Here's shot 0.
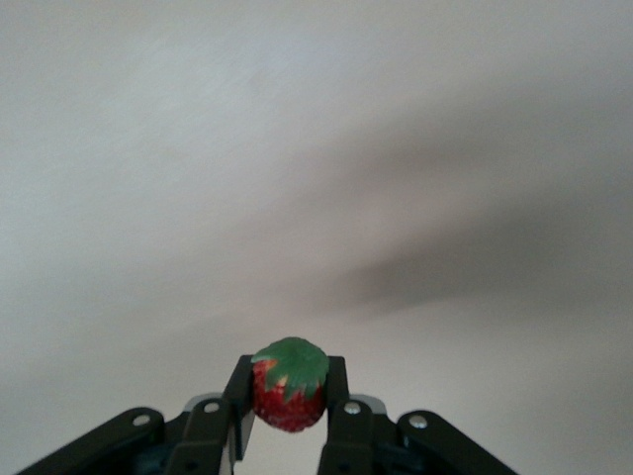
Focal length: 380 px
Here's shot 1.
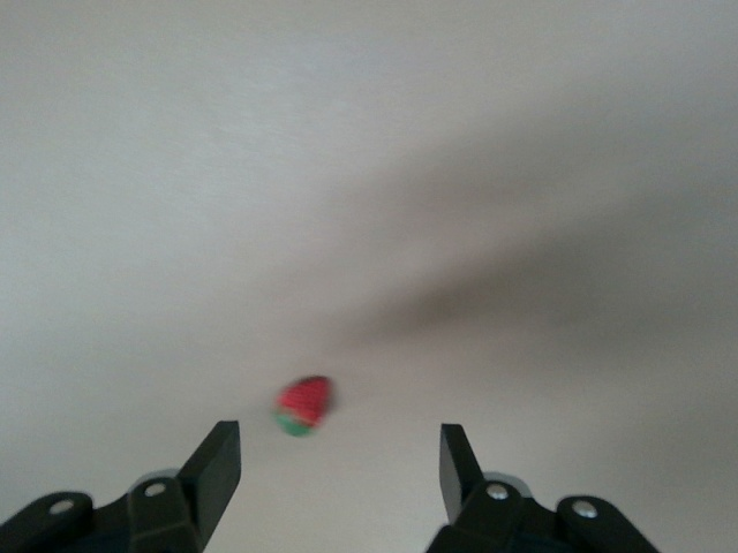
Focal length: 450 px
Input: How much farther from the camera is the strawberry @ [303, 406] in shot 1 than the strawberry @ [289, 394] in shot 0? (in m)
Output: 0.171 m
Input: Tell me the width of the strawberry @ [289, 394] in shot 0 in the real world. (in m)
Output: Approx. 0.025 m
